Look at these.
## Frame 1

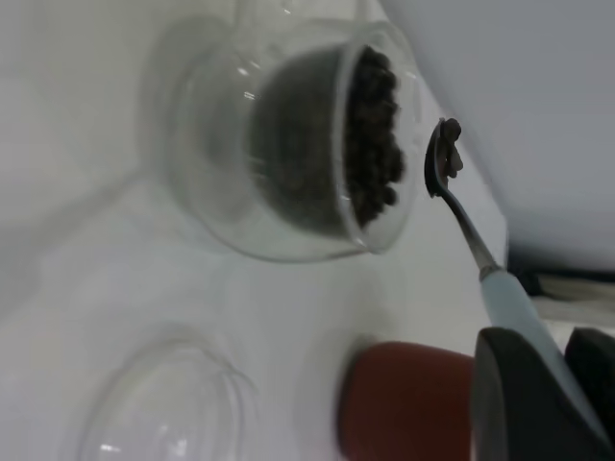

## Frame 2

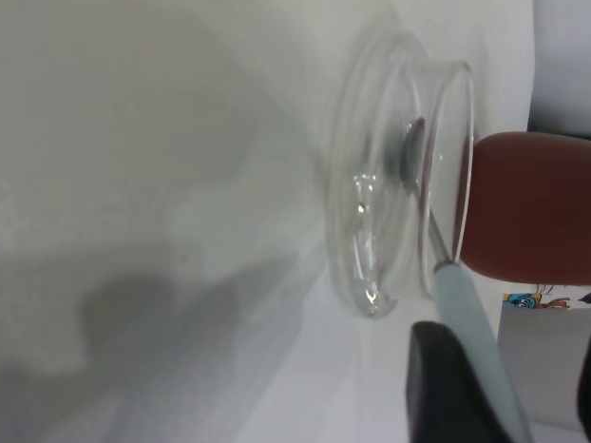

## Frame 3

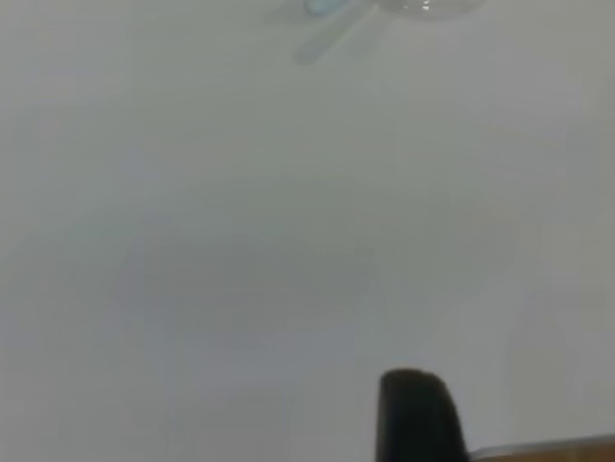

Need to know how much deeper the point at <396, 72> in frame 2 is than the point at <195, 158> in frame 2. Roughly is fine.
11 centimetres

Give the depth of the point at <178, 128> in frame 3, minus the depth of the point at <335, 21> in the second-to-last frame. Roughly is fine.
37 centimetres

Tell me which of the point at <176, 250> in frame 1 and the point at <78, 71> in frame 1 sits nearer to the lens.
The point at <78, 71> in frame 1

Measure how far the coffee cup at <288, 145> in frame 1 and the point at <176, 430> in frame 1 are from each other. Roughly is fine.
13 centimetres

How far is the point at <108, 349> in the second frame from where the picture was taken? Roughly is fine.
10 centimetres

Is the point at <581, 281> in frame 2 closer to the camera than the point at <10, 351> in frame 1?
No

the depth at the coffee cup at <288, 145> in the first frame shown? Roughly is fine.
21 centimetres

